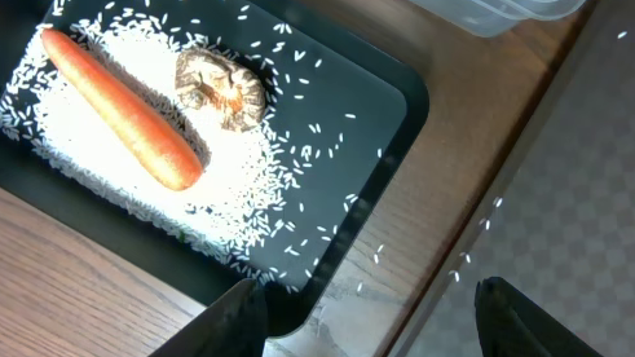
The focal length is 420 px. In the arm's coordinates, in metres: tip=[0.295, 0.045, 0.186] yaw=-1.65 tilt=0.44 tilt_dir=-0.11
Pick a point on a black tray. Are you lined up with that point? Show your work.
Black tray: at (10, 1)
Spot straight below the gripper: (365, 196)
Error right in the image ~ -0.231 m
Error up in the image ~ 0.124 m
Image right, in the arm's axes = (cos(yaw), sin(yaw)) = (cos(-1.65), sin(-1.65)) = (-0.079, -0.997)
Image up, in the arm's axes = (-sin(yaw), cos(yaw)) = (0.997, -0.079)
Move = error right * image right + error up * image up = -0.231 * (-0.079, -0.997) + 0.124 * (0.997, -0.079) = (0.142, 0.221) m
New position = tip + move = (0.295, 0.045) + (0.142, 0.221) = (0.437, 0.266) m
Length of the move = sqrt(0.142**2 + 0.221**2) = 0.263 m
Lined up (within 0.02 m)? 0.263 >= 0.02, so no
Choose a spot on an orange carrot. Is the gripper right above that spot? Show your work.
Orange carrot: at (157, 145)
Spot straight below the gripper: (365, 196)
Error right in the image ~ -0.131 m
Error up in the image ~ 0.033 m
Image right, in the arm's axes = (cos(yaw), sin(yaw)) = (cos(-1.65), sin(-1.65)) = (-0.079, -0.997)
Image up, in the arm's axes = (-sin(yaw), cos(yaw)) = (0.997, -0.079)
Move = error right * image right + error up * image up = -0.131 * (-0.079, -0.997) + 0.033 * (0.997, -0.079) = (0.043, 0.128) m
New position = tip + move = (0.295, 0.045) + (0.043, 0.128) = (0.338, 0.173) m
Length of the move = sqrt(0.043**2 + 0.128**2) = 0.135 m
Lined up (within 0.02 m)? 0.135 >= 0.02, so no
